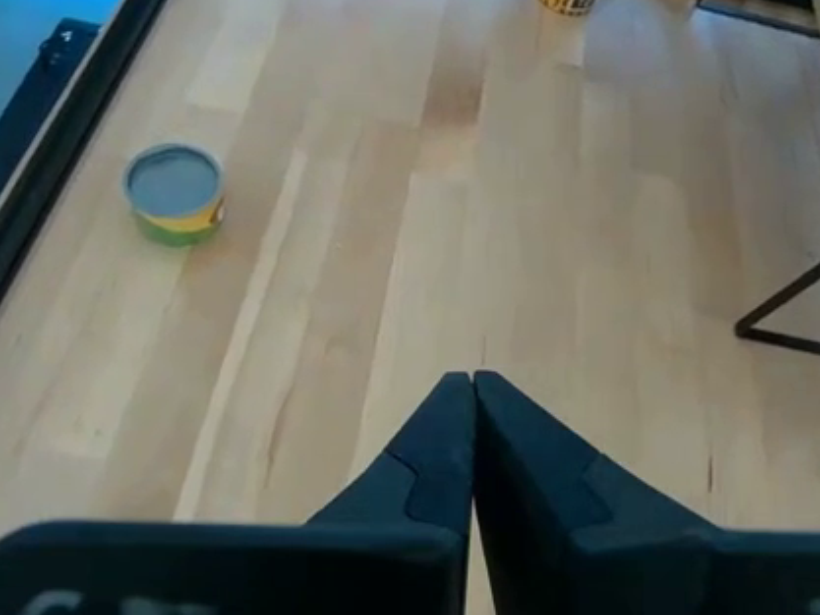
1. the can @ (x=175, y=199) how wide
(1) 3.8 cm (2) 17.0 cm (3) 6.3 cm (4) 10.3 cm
(3) 6.3 cm
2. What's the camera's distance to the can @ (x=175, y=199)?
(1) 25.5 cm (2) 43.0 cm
(2) 43.0 cm
